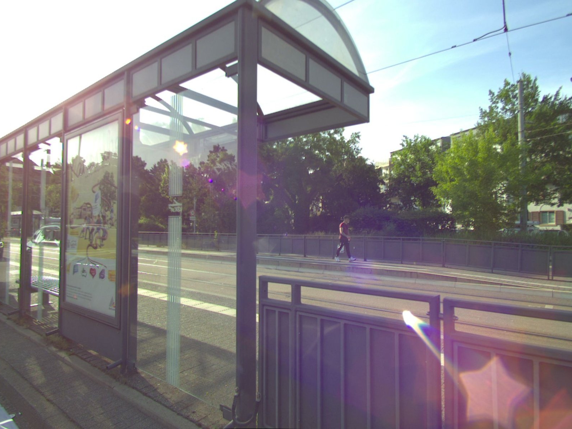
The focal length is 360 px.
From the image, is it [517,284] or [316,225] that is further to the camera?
[316,225]

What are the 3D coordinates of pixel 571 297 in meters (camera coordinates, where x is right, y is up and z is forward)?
(6.21, -1.77, 8.32)

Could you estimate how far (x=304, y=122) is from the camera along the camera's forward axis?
13.2ft

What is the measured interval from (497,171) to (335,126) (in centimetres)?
2153

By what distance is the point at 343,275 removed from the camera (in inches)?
458

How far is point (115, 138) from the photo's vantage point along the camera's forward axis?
305 cm

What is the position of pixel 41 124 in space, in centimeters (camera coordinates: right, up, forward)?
(-299, 107, 414)

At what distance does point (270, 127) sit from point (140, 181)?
6.22 ft

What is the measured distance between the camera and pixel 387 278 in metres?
10.8

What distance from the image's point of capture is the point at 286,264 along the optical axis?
13064 mm

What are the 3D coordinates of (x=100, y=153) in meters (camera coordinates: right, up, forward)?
(-1.73, 0.56, 3.20)

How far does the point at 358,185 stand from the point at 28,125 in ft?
97.0

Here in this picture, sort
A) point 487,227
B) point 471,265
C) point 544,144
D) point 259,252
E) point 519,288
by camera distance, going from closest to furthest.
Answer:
point 519,288
point 471,265
point 259,252
point 487,227
point 544,144

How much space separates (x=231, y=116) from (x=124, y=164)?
132 cm

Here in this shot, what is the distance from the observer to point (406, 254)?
13.4 metres

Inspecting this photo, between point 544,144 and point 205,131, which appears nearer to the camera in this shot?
point 205,131

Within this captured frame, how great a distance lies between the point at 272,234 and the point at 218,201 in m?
5.58

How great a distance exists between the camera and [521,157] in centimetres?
2350

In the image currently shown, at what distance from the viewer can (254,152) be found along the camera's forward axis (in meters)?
2.17

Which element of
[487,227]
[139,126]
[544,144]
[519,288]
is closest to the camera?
[139,126]

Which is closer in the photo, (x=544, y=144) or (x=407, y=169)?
(x=407, y=169)

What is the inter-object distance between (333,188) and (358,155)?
10.7 meters

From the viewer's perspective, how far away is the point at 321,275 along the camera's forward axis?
39.0ft
